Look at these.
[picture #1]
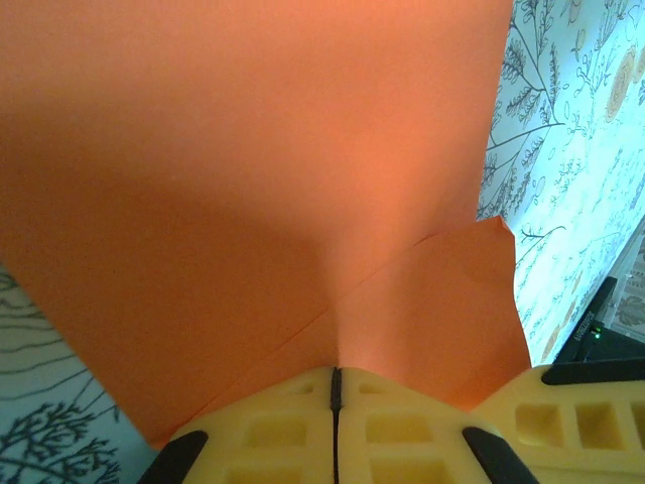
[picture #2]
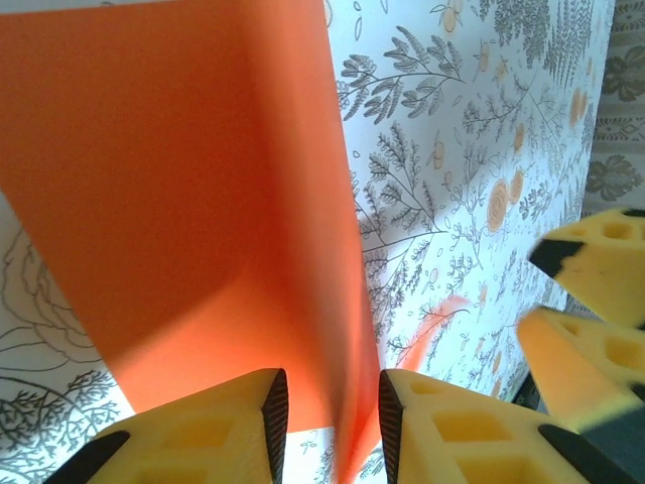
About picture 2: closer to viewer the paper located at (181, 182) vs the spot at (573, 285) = The paper located at (181, 182)
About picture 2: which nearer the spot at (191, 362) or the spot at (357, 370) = The spot at (191, 362)
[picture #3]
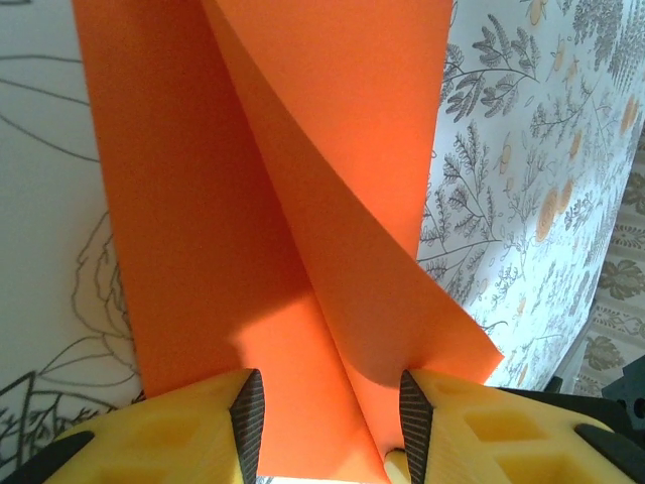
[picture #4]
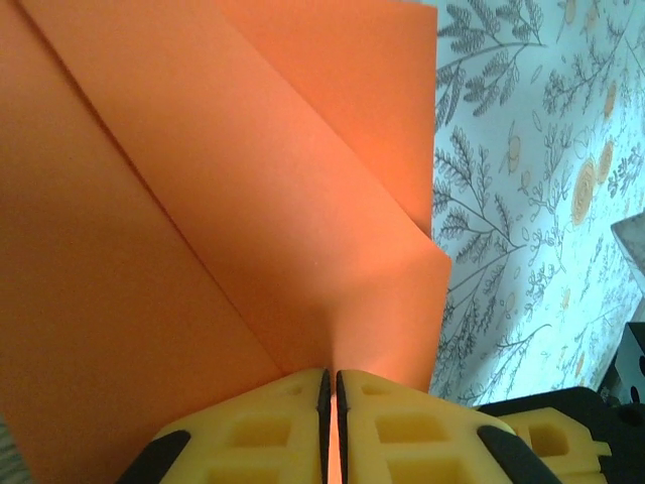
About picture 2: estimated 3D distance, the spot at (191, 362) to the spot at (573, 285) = 0.159 meters
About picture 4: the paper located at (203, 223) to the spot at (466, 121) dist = 0.091 meters
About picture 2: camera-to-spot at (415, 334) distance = 0.220 meters
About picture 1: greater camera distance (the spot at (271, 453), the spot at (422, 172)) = The spot at (422, 172)
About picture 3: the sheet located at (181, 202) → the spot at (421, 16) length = 0.085 meters
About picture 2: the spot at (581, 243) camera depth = 0.156 meters
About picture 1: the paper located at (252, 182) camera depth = 0.060 meters
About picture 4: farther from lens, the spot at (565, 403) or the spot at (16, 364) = The spot at (565, 403)
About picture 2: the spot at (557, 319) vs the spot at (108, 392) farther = The spot at (557, 319)
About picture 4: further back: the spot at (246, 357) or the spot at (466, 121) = The spot at (466, 121)
